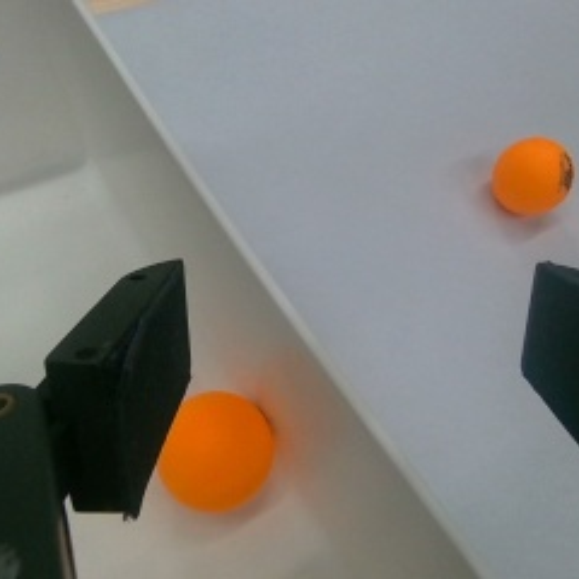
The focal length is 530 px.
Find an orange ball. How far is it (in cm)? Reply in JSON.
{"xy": [215, 449], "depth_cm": 17.3}
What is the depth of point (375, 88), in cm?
32.1
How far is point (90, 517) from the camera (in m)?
0.186
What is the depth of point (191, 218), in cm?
16.2
